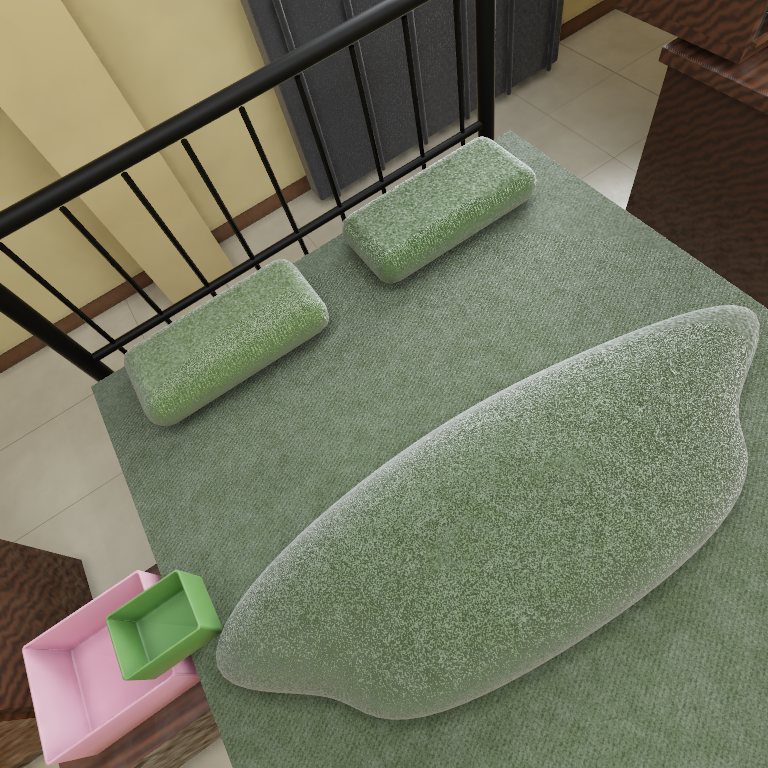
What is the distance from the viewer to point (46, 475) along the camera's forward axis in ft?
7.73

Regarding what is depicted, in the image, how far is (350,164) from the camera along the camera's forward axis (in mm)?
2775

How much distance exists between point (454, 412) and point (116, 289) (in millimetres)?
2115

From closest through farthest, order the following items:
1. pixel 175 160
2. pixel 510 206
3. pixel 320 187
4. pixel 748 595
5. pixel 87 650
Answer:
pixel 748 595 < pixel 87 650 < pixel 510 206 < pixel 175 160 < pixel 320 187

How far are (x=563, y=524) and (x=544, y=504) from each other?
58mm

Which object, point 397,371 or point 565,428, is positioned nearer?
point 565,428

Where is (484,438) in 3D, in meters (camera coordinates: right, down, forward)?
(0.248, 0.134, 1.273)

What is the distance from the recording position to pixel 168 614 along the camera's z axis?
1.32m

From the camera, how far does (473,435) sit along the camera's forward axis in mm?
1289

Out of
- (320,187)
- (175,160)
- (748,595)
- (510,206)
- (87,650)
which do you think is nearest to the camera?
(748,595)

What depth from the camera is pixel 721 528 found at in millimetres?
1239

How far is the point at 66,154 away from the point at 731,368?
7.565ft

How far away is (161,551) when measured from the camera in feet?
4.81

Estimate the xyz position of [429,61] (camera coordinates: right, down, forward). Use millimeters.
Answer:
(229, -1621, 2596)

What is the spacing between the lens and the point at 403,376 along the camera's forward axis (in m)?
1.59

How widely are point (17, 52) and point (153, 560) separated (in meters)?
1.83

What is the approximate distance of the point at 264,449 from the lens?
156.1cm

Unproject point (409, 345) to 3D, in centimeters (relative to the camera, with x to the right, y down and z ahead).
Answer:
(8.1, -12.3, 164.4)

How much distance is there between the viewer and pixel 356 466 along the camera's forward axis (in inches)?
58.35

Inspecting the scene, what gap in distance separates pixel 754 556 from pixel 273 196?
2.64m

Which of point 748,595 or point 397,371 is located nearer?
point 748,595

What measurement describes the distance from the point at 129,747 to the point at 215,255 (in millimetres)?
2031

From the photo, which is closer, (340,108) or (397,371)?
(397,371)
